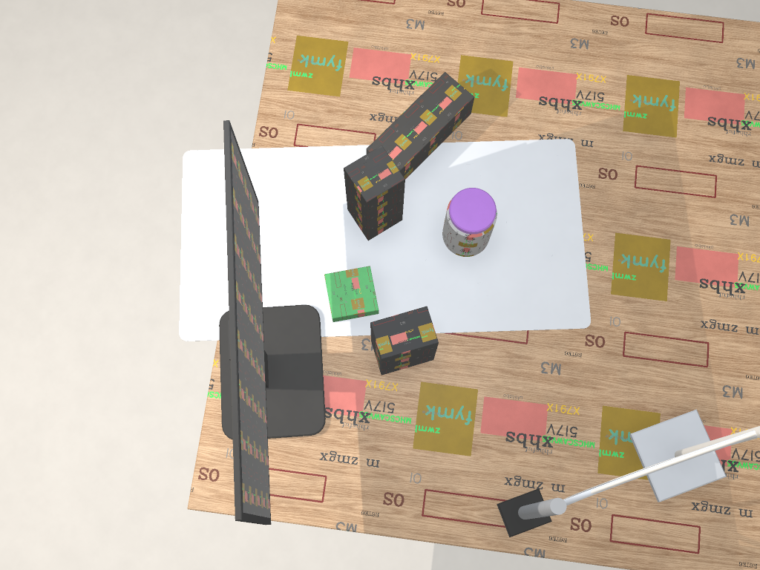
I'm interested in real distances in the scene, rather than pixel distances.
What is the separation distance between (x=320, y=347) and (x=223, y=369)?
0.542ft

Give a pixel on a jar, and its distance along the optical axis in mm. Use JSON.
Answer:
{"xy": [469, 222], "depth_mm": 1541}

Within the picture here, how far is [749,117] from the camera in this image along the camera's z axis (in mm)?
1736

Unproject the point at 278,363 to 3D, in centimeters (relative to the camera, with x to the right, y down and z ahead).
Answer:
(-16.8, 13.0, 161.1)

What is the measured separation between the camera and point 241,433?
3.798 ft

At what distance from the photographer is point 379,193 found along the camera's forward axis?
4.880 ft

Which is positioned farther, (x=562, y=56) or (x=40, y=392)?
(x=40, y=392)

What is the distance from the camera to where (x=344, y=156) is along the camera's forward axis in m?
1.72

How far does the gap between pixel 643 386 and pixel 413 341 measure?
1.372 ft

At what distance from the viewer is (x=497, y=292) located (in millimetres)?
1652

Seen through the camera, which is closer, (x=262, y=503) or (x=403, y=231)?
(x=262, y=503)

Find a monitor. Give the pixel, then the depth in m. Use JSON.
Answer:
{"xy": [282, 352], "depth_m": 1.615}

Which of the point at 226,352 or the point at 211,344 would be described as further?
the point at 211,344

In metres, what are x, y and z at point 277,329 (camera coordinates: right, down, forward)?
(-0.172, 0.074, 1.626)

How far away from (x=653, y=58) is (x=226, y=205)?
938 millimetres

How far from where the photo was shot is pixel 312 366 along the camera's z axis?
1609mm

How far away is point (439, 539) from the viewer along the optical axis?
60.99 inches

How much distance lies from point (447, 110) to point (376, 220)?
0.24 metres

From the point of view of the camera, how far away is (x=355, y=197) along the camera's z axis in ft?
5.08
